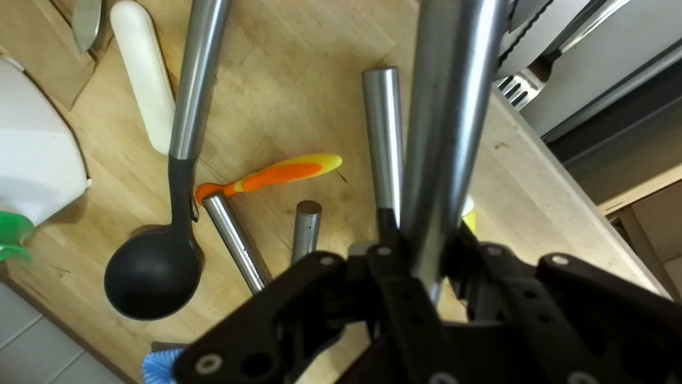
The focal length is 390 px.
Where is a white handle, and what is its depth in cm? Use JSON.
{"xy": [131, 20], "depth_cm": 26.4}
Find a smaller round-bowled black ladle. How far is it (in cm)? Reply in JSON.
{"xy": [152, 273], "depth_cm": 38.5}
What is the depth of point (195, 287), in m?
0.365
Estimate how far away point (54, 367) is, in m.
0.584
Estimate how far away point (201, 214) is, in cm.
36.0
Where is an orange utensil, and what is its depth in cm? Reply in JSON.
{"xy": [309, 166], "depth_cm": 26.2}
